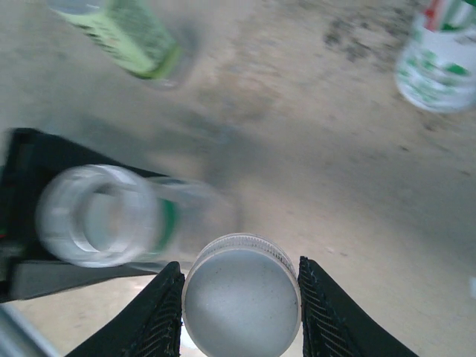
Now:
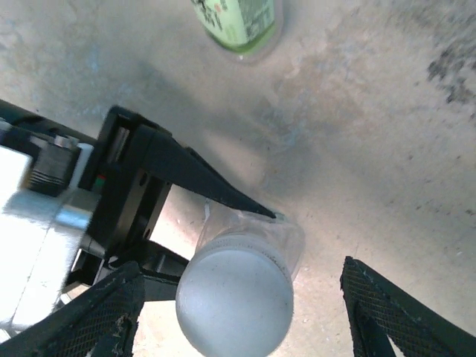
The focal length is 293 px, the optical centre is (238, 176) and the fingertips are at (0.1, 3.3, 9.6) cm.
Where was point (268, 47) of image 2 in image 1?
[183, 67]
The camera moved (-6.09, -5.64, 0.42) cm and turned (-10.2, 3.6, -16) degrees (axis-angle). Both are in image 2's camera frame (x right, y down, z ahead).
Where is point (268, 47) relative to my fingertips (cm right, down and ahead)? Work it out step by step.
Same point in image 1: (183, 67)
Lens distortion: small
Without the rotation = (183, 67) rotated by (10.2, -3.6, 16) degrees = (201, -14)
Parallax in x = 201 - 268 = -67 px
Pixels from centre = 201 - 238 = -37 px
Depth = (focal length * move right - pixels from centre * move ahead) / parallax = (293 * (-6.09) - (-37) * 0.42) / (-67) = (-1784.37 - (-15.54)) / (-67) = -1768.83 / (-67) = 26.4 cm
Right of the camera ~ 2.8 cm
Down from the camera ~ -11.7 cm
From the fingertips = (right, down, depth) - fingertips = (2.8, -11.7, 26.4) - (0.1, 3.3, 9.6) = (2.7, -15.0, 16.8) cm
Would closing now pinch that exact spot? no
